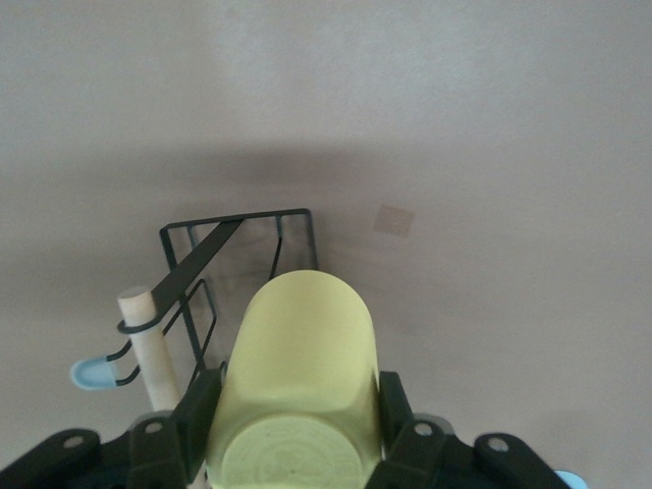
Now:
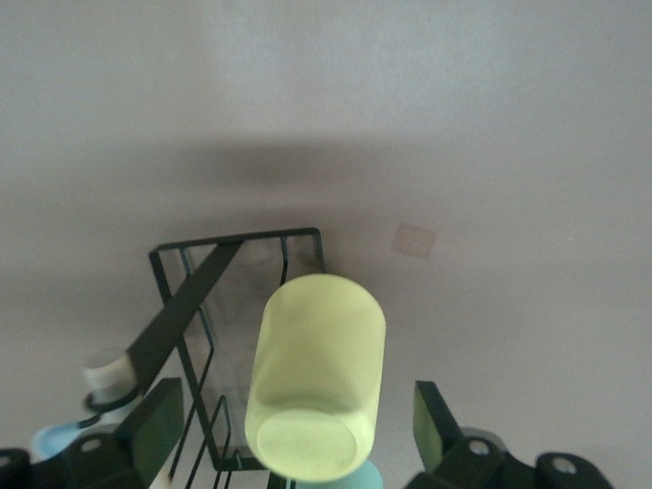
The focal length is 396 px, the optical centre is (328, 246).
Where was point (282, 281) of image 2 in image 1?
[276, 258]
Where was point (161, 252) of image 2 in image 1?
[170, 229]
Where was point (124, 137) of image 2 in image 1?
[139, 127]
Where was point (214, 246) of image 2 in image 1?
[217, 223]
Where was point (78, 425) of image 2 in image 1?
[108, 358]
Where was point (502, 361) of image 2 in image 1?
[474, 331]
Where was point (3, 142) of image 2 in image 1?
[33, 131]
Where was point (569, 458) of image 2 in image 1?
on the gripper
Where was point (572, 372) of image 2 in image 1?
[537, 342]
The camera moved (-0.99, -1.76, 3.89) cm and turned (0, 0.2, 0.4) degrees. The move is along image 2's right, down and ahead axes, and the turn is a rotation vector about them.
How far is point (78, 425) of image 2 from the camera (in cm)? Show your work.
Same point in image 1: (108, 358)
Lens distortion: small
Without the rotation = (108, 358) rotated by (0, -0.2, -0.4) degrees = (107, 360)
Disparity in y = 360 - 425 = -65 px
Pixels from centre = 360 - 246 = 114 px
Depth = (focal length * move down - pixels from centre * move ahead) / disparity = (396 * (-1.76) - 114 * 3.89) / (-65) = (-696.96 - 443.46) / (-65) = -1140.42 / (-65) = 17.5 cm
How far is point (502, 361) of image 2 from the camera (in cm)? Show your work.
Same point in image 1: (474, 331)
Lens distortion: small
Without the rotation = (474, 331) rotated by (0, -0.2, -0.4) degrees = (473, 330)
Disparity in y = 330 - 361 = -31 px
Pixels from centre = 330 - 246 = 84 px
Depth = (focal length * move down - pixels from centre * move ahead) / disparity = (396 * (-1.76) - 84 * 3.89) / (-31) = (-696.96 - 326.76) / (-31) = -1023.72 / (-31) = 33.0 cm
